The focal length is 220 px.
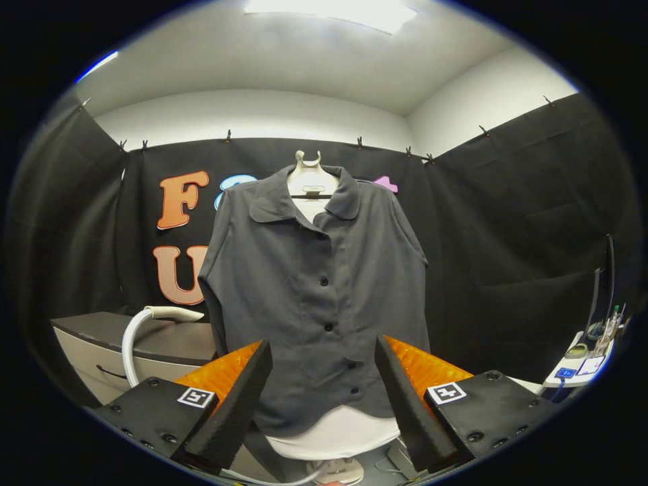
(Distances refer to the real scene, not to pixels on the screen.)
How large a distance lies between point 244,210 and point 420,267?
0.370 m

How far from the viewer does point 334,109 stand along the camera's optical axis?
1.829 meters

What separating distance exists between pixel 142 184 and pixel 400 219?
1285 millimetres

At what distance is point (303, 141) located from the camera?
3.920 ft

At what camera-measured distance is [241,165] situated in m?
1.069

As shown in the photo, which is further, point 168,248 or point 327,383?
point 168,248

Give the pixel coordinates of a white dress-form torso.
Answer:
(337, 435)

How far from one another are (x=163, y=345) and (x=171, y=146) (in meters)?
1.276

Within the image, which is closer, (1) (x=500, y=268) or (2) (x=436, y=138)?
(1) (x=500, y=268)

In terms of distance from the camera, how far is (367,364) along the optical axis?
37.1 centimetres

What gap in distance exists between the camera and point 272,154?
1125mm

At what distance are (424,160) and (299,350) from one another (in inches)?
64.32

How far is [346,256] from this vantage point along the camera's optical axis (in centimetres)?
42.0

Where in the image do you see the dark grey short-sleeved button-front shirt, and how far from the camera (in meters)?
[318,297], 0.382 meters

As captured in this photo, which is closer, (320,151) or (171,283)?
(171,283)

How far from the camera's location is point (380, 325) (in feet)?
1.298

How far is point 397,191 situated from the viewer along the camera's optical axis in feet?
4.031

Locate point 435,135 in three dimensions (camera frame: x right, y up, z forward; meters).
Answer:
(1.159, 1.302, 1.835)

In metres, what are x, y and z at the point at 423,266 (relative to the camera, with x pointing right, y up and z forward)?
(0.199, -0.053, 0.408)
